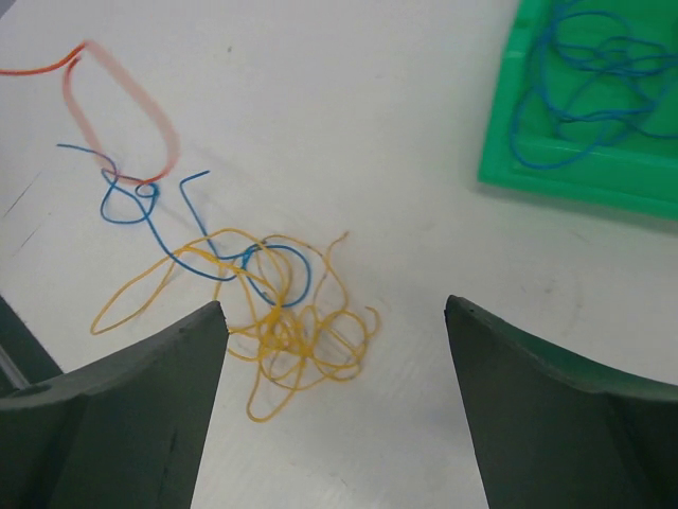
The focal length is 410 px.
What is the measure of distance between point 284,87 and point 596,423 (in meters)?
0.307

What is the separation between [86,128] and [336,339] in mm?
295

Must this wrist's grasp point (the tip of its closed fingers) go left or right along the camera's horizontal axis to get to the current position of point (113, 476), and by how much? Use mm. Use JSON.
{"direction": "left", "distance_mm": 40}

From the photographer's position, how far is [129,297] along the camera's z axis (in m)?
0.296

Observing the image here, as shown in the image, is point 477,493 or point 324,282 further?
point 324,282

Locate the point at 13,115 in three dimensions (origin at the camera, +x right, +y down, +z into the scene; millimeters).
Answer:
(-312, -138, 391)

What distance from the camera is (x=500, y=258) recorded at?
0.782 feet

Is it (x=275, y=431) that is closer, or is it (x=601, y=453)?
(x=601, y=453)

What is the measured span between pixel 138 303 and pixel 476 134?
25.8cm

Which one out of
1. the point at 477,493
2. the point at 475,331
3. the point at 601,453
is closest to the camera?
the point at 601,453

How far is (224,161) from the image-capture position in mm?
308

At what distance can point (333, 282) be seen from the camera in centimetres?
25.9

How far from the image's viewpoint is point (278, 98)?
313 millimetres

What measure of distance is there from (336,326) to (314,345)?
0.018m

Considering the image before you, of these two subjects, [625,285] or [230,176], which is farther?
[230,176]

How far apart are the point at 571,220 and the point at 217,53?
29.9 centimetres

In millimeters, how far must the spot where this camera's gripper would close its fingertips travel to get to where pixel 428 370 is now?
105

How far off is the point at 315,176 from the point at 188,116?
129 mm

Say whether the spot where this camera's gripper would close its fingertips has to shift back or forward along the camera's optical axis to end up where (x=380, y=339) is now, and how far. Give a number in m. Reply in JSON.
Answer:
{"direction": "forward", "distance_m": 0.093}

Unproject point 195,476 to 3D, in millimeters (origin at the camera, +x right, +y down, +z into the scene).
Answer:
(-41, 61, 116)

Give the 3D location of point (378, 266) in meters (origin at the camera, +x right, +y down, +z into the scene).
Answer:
(0.024, 0.004, 0.255)

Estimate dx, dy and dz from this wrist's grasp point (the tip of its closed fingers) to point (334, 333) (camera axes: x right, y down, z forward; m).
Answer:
(-0.002, 0.027, 0.100)

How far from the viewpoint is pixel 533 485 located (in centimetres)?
8.5

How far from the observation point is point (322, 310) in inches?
10.08

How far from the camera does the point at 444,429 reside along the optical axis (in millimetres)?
220

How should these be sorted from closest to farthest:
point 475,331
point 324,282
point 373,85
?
point 475,331, point 324,282, point 373,85

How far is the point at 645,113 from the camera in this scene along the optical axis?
0.239 m
